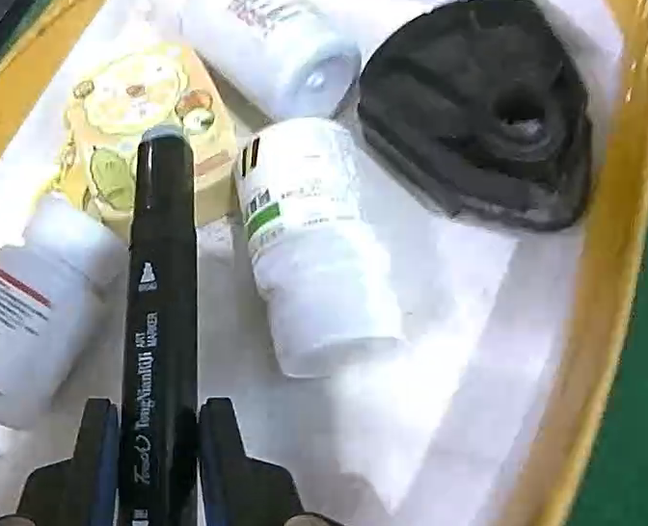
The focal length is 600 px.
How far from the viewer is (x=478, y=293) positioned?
152mm

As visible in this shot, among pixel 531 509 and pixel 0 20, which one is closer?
pixel 531 509

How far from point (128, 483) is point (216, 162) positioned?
0.091 meters

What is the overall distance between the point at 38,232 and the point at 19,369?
37mm

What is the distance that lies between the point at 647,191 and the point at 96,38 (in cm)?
18.1

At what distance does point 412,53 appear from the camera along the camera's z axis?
15.7cm

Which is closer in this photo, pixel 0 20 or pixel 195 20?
pixel 195 20

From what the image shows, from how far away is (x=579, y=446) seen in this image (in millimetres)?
101

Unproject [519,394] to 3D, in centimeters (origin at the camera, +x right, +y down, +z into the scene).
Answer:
(5.1, 3.2, 14.3)

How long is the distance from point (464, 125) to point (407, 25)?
0.037 m

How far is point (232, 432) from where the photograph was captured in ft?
0.350

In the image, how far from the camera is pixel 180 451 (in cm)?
10.8

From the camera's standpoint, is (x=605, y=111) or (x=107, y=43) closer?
(x=605, y=111)

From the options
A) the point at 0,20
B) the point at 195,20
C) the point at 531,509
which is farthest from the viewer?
the point at 0,20

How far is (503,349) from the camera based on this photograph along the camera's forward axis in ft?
0.483

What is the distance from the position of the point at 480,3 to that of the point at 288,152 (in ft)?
0.244

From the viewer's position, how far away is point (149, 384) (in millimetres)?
112

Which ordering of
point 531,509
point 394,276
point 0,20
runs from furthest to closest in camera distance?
point 0,20
point 394,276
point 531,509

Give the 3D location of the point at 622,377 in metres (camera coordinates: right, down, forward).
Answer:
(0.084, 0.030, 0.147)

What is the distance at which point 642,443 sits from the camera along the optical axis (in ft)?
0.456

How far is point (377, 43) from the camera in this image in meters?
0.163

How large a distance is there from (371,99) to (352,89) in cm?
1.6

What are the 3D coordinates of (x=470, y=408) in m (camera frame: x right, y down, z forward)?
(0.038, 0.036, 0.144)
